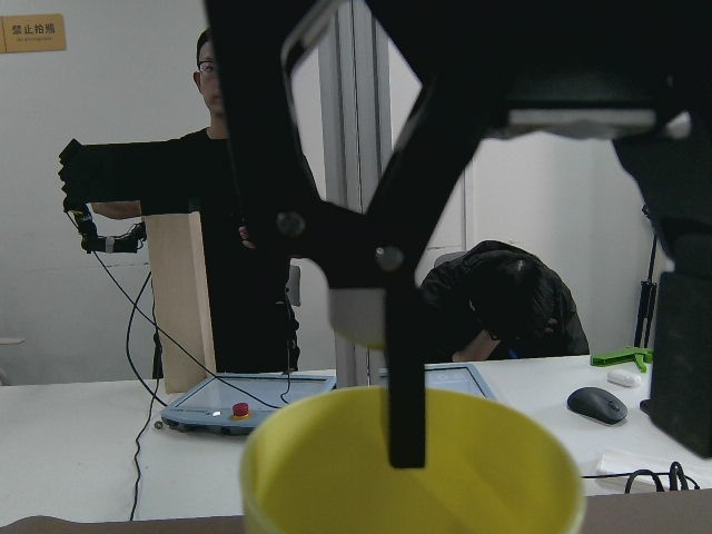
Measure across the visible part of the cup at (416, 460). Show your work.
True size ≈ 7.1 cm
Endpoints: (241, 460), (573, 460)
Size in the image = 573 - 241 = 332 px
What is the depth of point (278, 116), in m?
0.109
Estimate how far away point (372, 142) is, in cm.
46.6
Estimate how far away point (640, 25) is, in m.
0.097
